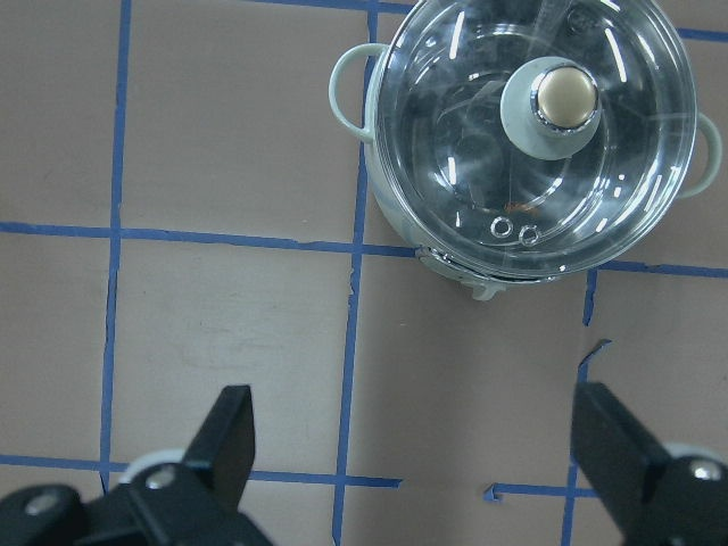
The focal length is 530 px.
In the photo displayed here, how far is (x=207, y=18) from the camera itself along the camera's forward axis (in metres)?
0.525

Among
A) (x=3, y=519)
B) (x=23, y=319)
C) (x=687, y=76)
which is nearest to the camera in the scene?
(x=3, y=519)

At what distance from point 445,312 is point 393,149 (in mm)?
208

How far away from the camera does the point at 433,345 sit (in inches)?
20.87

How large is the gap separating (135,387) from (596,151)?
1.516 feet

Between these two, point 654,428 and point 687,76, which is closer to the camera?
point 687,76

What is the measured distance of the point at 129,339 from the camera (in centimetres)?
51.9

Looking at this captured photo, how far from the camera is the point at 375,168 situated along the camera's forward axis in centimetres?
40.6

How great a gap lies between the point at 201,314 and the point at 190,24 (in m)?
0.289

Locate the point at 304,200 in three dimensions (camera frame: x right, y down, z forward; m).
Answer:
(-0.063, -0.074, 0.526)

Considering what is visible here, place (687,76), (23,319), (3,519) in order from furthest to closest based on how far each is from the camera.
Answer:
(23,319) > (687,76) > (3,519)

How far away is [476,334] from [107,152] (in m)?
0.408

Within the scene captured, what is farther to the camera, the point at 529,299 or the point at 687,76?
the point at 529,299

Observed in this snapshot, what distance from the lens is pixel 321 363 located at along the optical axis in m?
0.526

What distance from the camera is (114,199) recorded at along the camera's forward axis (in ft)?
1.705

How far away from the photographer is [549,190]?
1.252 ft

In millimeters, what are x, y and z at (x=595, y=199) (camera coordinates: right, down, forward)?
(167, -55, 385)

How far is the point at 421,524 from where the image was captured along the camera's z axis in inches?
20.68

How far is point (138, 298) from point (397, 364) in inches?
10.42

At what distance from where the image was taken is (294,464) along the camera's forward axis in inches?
20.59

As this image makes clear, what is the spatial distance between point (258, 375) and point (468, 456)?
22.4 centimetres

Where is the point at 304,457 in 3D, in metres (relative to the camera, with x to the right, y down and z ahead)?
(-0.062, 0.181, 0.523)

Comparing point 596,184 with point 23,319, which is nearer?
point 596,184
